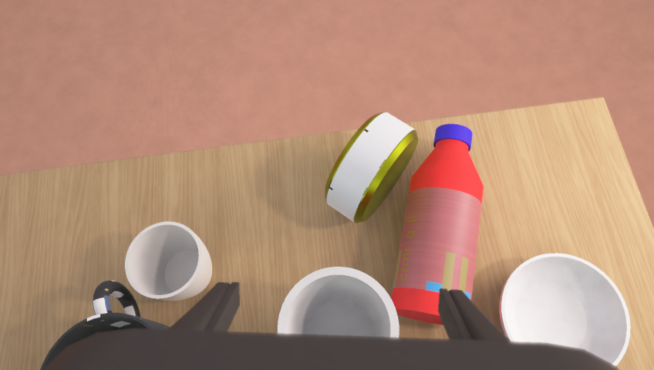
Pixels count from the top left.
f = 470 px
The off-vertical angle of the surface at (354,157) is 70°.
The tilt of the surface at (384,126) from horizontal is 26°.
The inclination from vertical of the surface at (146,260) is 7°.
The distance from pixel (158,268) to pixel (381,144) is 8in.
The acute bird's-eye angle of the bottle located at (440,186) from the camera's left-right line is 78°.
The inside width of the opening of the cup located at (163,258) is 2in.
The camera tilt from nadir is 21°.
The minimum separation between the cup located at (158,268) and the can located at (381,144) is 4in.
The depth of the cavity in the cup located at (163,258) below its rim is 2in.
